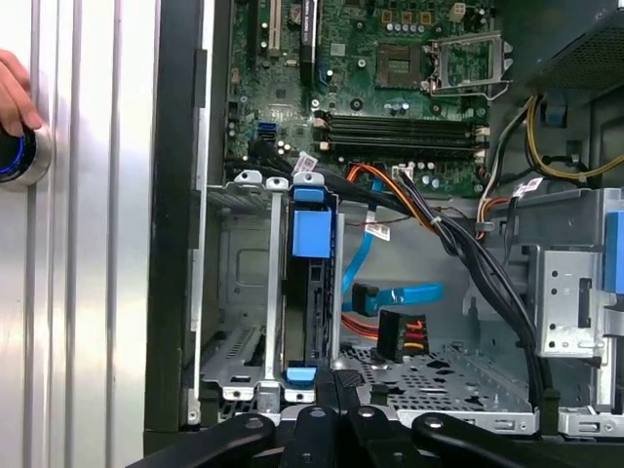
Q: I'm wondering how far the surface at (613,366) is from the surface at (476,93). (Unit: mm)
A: 246 mm
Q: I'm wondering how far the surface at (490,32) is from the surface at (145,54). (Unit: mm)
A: 325 mm
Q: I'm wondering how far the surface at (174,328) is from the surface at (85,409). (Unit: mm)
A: 260 mm
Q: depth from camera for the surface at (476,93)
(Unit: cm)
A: 35.2 cm
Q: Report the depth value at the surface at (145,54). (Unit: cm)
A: 37.7 cm
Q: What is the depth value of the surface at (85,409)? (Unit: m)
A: 0.376 m
